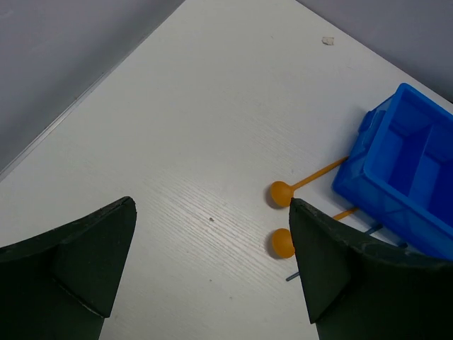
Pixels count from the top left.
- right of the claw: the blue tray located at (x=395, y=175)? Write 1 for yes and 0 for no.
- 1
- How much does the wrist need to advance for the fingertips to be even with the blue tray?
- 21.2 centimetres
